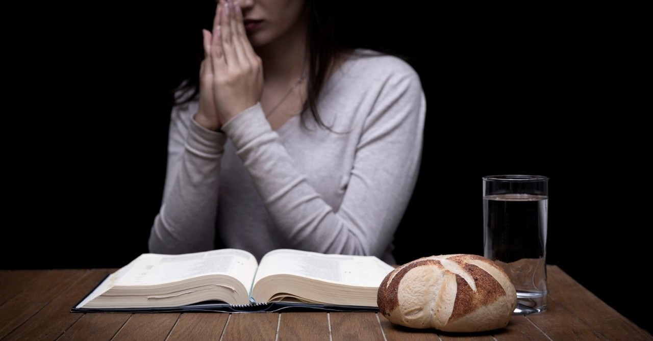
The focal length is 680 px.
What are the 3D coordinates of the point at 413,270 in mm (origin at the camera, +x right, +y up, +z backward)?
(106, -122, -831)

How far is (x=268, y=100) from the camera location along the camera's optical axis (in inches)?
66.6

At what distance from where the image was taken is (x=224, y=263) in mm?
1013

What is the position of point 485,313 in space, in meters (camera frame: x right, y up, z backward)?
(0.19, -0.17, -0.79)

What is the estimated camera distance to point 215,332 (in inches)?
32.7

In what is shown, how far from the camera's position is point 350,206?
144cm

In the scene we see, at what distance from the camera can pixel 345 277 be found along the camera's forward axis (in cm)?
97

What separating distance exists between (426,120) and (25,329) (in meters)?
1.43

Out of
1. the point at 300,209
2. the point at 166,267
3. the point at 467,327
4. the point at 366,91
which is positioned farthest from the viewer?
the point at 366,91

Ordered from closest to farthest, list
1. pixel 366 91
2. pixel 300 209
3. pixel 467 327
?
1. pixel 467 327
2. pixel 300 209
3. pixel 366 91

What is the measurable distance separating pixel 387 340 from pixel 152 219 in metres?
1.55

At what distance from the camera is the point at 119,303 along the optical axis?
0.93 meters

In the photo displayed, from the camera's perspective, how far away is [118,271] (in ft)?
3.57

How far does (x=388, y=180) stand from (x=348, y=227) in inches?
5.3

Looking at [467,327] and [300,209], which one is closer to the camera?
[467,327]

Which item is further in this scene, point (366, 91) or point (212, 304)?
point (366, 91)

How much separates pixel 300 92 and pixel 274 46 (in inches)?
5.2

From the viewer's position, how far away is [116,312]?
3.02 feet

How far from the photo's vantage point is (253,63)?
4.77 ft

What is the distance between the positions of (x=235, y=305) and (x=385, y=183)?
610 millimetres

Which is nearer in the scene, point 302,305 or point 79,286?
point 302,305

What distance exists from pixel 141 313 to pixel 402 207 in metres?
0.72

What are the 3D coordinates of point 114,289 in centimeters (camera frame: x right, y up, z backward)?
(-29, -16, -93)
